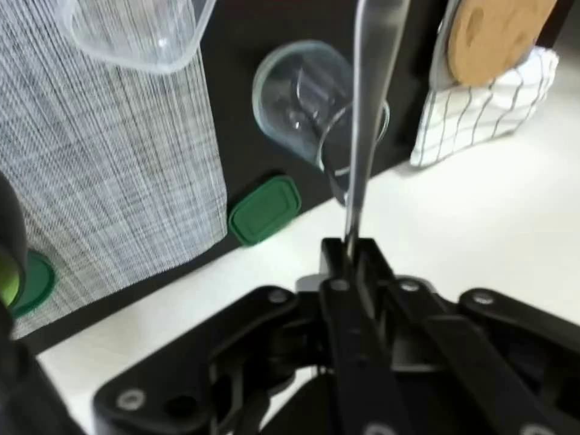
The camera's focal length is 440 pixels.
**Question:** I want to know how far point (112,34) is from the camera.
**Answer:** 28.7 cm

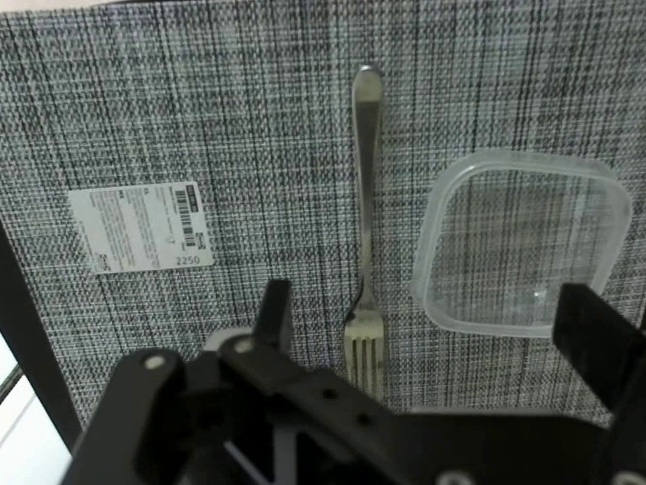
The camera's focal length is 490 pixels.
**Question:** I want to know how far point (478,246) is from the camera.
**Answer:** 25.0 cm

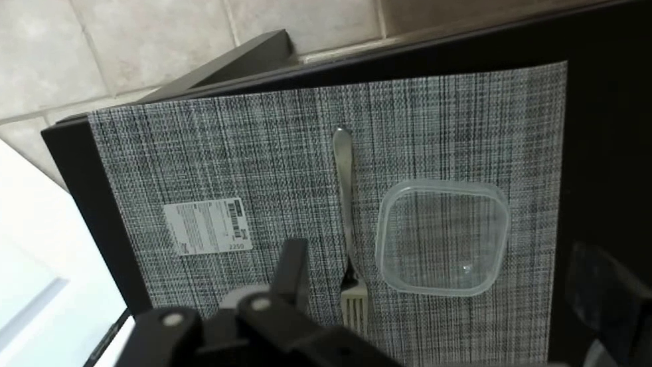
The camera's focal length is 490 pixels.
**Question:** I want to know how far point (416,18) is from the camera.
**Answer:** 95.0 cm

